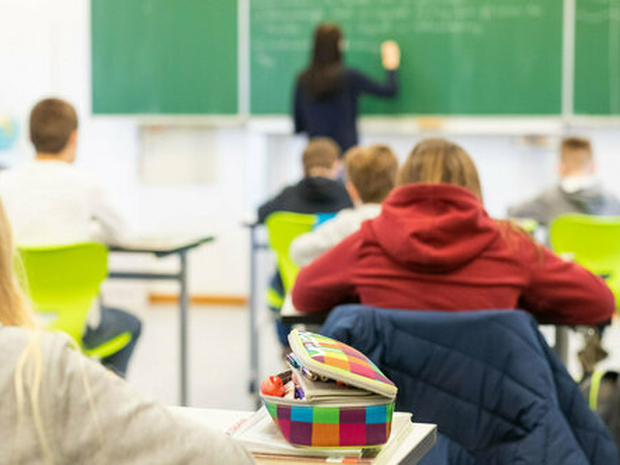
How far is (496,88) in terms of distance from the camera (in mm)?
6213

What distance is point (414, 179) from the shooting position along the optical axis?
252cm

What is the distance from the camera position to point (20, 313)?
3.70 feet

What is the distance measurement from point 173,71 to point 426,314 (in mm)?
4896

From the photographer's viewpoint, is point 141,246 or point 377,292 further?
point 141,246

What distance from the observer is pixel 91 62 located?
6787 millimetres

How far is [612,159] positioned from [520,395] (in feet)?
15.0

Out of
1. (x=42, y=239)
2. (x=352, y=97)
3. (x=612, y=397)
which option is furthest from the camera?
(x=352, y=97)

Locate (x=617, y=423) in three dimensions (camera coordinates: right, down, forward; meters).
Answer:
(0.80, 0.50, 2.75)

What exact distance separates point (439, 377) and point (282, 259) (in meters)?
2.23

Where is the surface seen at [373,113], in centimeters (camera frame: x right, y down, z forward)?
(38, -71, 637)

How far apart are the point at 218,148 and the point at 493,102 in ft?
5.93

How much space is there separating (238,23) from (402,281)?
4.51m

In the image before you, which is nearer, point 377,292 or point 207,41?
point 377,292

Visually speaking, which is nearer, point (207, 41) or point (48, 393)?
point (48, 393)

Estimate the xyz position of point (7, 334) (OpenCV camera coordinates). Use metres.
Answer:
(-0.29, 0.10, 1.03)

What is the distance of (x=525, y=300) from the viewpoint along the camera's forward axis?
8.00 feet

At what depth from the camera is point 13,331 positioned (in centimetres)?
104

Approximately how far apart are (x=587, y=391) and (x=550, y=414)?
2.62 feet

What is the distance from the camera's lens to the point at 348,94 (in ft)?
19.7

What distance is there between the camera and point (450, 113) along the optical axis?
6.31m

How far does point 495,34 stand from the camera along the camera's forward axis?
6193 mm

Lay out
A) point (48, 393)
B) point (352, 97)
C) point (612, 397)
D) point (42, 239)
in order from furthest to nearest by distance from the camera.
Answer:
point (352, 97) → point (42, 239) → point (612, 397) → point (48, 393)
